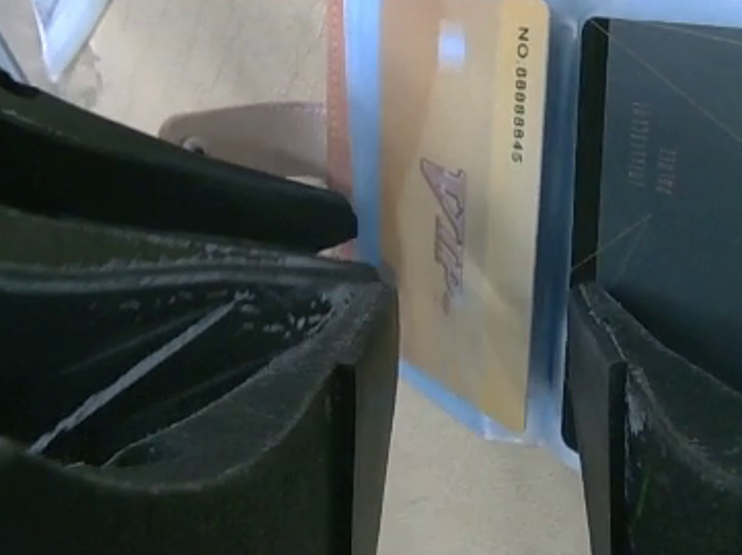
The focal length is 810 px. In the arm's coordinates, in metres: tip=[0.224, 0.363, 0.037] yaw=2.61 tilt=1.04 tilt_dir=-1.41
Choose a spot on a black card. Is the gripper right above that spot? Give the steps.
Black card: at (722, 202)
Spot straight below the gripper: (518, 289)
Offset right in the image ≈ 0.041 m
Offset up in the image ≈ 0.022 m
Image right, in the arm's axes = (cos(yaw), sin(yaw)) = (cos(2.61), sin(2.61)) = (-0.862, 0.507)
Image up, in the arm's axes = (-sin(yaw), cos(yaw)) = (-0.507, -0.862)
Move = offset right * image right + offset up * image up = 0.041 * (-0.862, 0.507) + 0.022 * (-0.507, -0.862) = (-0.046, 0.002) m
Target = tip + move = (0.224, 0.363) + (-0.046, 0.002) = (0.178, 0.365) m
Distance to move = sqrt((-0.046)^2 + 0.002^2) = 0.046 m
Lined up (within 0.02 m)? 0.046 >= 0.02, so no
